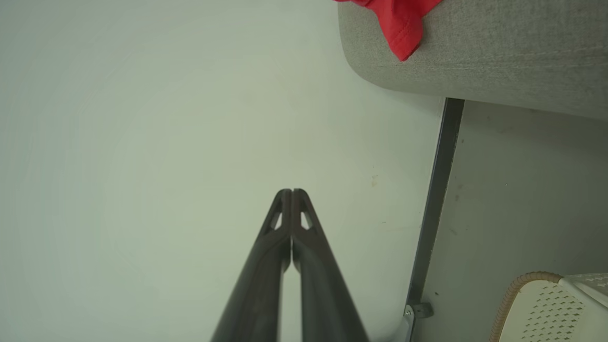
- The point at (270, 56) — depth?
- approximately 19.7 inches
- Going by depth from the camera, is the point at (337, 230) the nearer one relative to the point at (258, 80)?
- no
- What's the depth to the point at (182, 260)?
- approximately 25.5 inches
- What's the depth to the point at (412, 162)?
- approximately 24.7 inches
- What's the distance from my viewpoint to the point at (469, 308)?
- approximately 24.3 inches
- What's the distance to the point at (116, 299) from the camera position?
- approximately 26.6 inches
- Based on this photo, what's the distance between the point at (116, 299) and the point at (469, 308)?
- approximately 37.8 inches
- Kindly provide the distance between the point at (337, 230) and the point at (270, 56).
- approximately 17.6 inches
